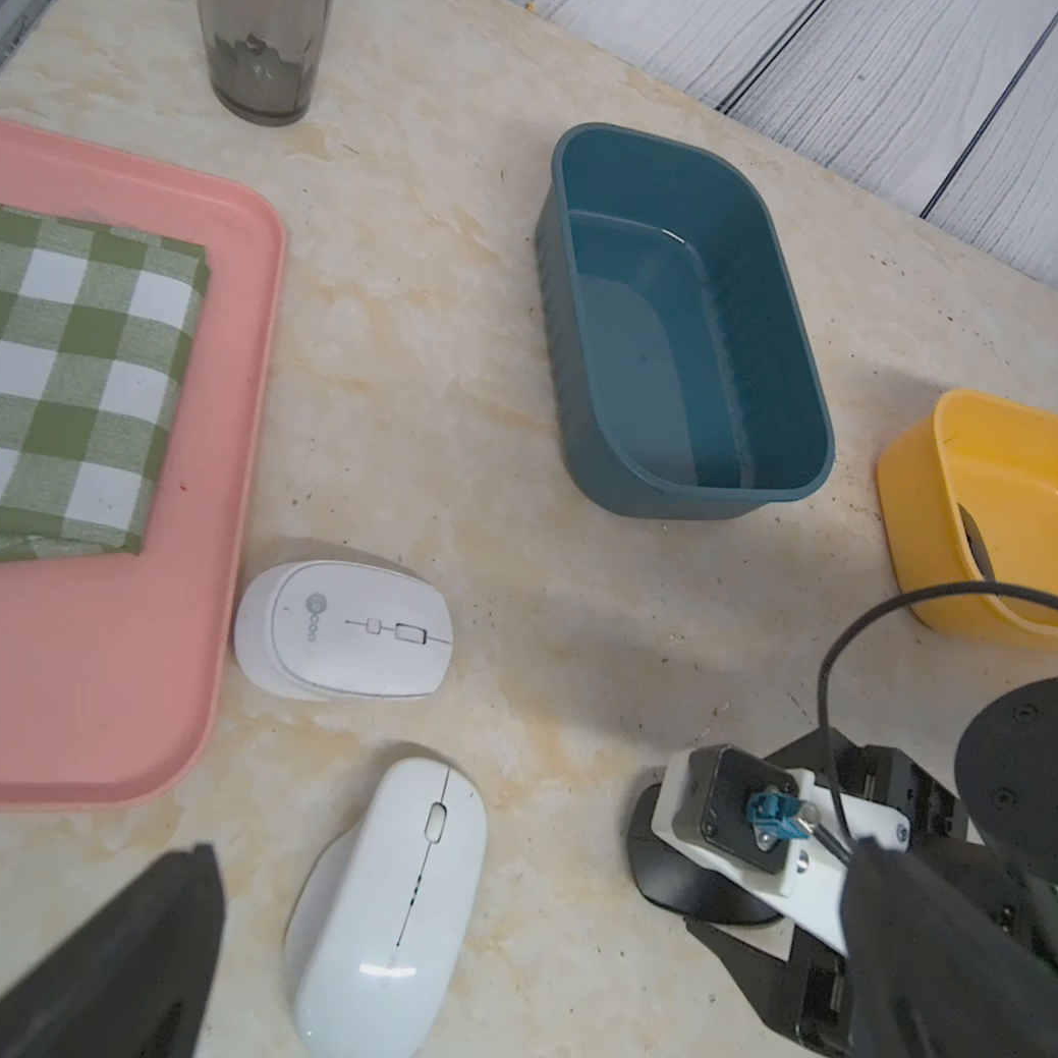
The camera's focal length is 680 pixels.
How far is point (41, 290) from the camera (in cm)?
31.5
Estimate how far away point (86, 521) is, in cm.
28.4
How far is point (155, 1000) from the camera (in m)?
0.08
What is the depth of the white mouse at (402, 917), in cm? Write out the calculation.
Real span ≈ 6.6 cm
Edge pixels: (306, 885), (461, 938)
Span in pixels = sqrt((461 - 306)^2 + (938 - 885)^2) = 164 px
Distance = focal length * real span / span in pixels = 680 * 6.6 / 164 = 27.4 cm
